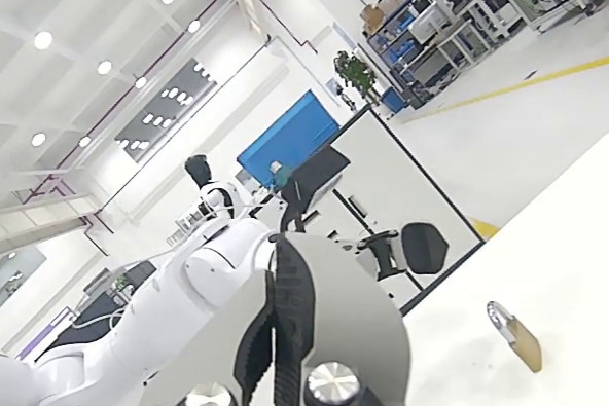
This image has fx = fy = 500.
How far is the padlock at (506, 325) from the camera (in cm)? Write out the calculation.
Actual size: about 6.5 cm
Endpoints: (488, 304), (542, 364)
Apparent size = sqrt((542 - 488)^2 + (364 - 304)^2) = 81 px
Distance = focal length * actual size / apparent size = 500 * 6.5 / 81 = 40.1 cm
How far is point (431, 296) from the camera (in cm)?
65.6
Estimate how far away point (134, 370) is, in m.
0.575
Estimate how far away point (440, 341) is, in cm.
55.4
